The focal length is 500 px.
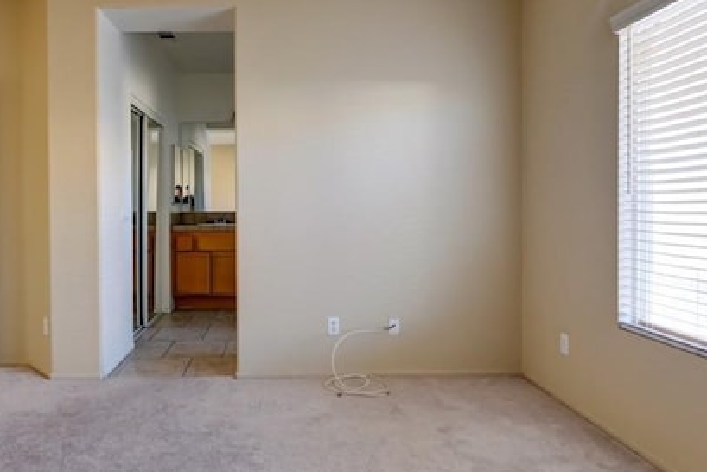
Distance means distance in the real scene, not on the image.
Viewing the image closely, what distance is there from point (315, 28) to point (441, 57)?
844 mm

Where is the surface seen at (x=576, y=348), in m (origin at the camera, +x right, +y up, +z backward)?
(1.17, -0.60, -2.95)

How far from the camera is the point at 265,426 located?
2.53 m

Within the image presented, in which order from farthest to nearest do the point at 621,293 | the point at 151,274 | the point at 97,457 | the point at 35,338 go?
the point at 151,274
the point at 35,338
the point at 621,293
the point at 97,457

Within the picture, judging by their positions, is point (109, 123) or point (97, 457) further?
point (109, 123)

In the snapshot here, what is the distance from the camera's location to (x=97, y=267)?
121 inches

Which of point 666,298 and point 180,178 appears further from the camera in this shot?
point 180,178

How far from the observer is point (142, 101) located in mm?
4093

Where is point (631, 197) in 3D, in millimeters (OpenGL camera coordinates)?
(1260, 182, -2545)

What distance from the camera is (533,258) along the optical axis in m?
3.38

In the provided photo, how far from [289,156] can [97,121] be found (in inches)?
50.1

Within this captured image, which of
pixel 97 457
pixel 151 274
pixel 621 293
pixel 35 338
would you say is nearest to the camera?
pixel 97 457

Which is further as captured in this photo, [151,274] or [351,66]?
[151,274]

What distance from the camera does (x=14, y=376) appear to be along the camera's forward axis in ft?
9.99

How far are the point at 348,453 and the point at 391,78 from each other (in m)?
2.25

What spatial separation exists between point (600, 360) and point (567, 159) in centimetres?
106

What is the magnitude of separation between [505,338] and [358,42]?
216 centimetres

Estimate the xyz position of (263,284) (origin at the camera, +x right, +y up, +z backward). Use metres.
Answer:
(-0.60, -0.32, -3.25)

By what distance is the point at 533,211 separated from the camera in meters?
3.35

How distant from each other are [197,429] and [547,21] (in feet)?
9.86

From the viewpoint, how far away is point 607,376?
270 centimetres

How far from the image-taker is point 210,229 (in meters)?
5.30

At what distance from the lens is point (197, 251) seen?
17.3 ft
